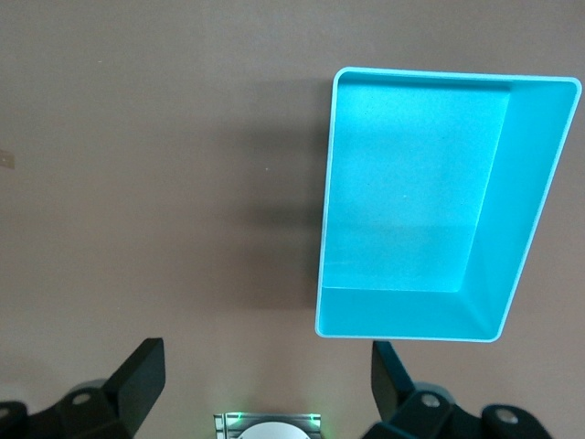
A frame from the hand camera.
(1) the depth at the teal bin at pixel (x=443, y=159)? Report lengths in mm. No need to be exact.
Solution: approx. 464 mm
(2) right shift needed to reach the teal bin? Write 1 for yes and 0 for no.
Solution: 1
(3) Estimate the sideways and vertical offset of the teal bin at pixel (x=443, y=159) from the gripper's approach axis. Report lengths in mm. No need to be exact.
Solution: 210 mm right and 105 mm up
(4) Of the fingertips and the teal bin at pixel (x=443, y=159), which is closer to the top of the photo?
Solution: the teal bin at pixel (x=443, y=159)
